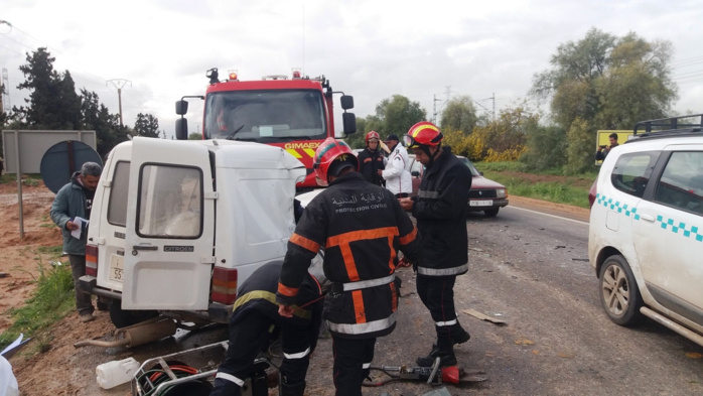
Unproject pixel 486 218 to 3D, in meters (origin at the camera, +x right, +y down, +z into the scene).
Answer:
(3.26, 0.48, 12.61)

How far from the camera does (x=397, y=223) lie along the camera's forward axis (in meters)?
3.26

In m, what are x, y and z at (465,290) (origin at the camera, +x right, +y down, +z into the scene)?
(1.44, 1.17, 6.60)

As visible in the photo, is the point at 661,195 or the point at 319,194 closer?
the point at 319,194

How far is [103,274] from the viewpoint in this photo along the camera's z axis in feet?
15.5

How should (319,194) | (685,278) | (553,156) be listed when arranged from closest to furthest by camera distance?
(319,194), (685,278), (553,156)

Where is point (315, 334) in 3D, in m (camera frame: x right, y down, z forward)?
(-0.24, 0.90, 3.45)

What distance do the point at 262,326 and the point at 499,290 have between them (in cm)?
422

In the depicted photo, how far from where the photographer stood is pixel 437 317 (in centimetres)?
411

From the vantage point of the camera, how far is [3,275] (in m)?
9.48

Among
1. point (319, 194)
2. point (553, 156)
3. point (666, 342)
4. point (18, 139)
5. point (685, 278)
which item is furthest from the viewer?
point (553, 156)

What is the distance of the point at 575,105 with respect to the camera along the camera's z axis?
92.7 ft

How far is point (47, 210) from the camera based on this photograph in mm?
18812

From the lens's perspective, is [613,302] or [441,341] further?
[613,302]

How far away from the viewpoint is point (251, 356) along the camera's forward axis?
9.86ft

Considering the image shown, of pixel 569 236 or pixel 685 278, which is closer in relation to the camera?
pixel 685 278

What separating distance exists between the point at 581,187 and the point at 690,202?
16789mm

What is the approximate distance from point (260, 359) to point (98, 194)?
245cm

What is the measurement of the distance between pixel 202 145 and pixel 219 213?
24.3 inches

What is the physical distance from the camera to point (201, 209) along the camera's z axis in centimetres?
432

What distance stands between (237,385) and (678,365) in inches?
140

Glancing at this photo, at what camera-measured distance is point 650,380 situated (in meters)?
4.02

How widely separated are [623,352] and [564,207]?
11725 mm
